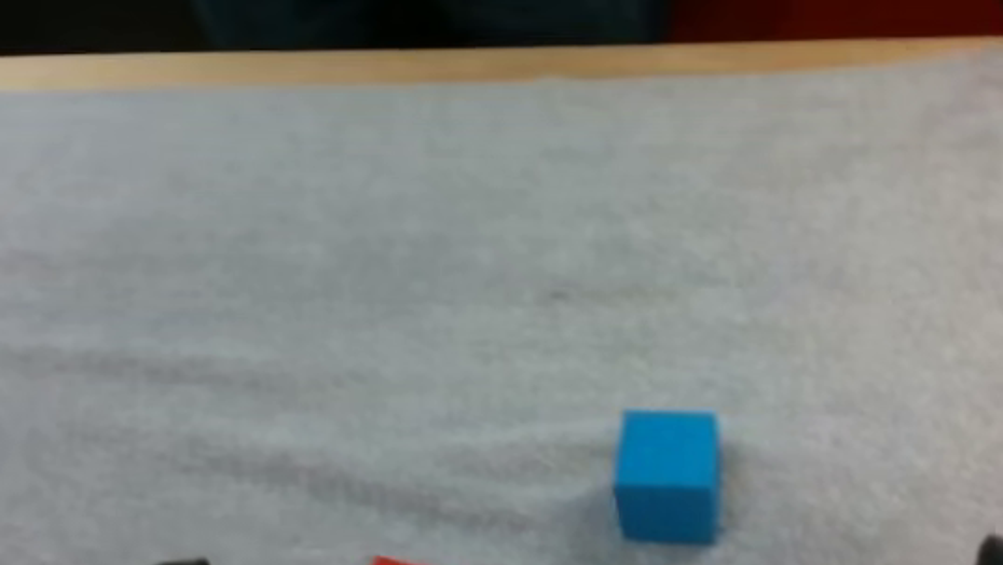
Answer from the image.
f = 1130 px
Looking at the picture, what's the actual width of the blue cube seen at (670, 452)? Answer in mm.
41 mm
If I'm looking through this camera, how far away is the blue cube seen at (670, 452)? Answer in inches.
18.1 in
